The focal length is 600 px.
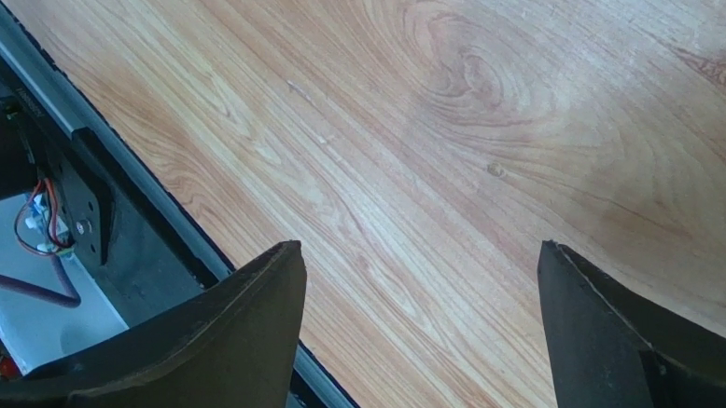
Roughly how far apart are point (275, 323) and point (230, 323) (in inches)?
1.03

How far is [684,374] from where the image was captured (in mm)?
62

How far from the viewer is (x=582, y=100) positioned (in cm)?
14.0

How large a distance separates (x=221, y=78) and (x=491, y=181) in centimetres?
13.4

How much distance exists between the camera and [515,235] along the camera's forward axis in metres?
0.169

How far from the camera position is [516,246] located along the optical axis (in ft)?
0.560

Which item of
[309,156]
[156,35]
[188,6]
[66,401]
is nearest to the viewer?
[66,401]

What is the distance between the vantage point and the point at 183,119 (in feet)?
0.949

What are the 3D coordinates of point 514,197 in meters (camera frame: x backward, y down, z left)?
(-0.165, -0.002, -0.043)

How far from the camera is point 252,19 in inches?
8.77

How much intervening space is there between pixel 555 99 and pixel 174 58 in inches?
7.40

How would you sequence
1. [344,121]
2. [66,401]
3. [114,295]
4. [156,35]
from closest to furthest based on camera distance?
[66,401] → [344,121] → [156,35] → [114,295]

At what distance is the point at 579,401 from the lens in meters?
0.105

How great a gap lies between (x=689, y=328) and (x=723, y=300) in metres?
0.058

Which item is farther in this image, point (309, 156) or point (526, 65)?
point (309, 156)

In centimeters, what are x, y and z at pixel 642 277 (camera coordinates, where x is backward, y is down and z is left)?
(-14.5, 1.8, -7.0)

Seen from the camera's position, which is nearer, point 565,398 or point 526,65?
point 565,398

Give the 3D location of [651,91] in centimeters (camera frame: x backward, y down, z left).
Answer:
(-12.7, -2.5, -6.4)

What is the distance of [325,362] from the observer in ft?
0.903

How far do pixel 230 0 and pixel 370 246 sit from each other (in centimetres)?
10.6

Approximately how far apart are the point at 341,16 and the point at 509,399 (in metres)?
0.135

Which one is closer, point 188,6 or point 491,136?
point 491,136

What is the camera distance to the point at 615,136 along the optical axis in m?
0.136
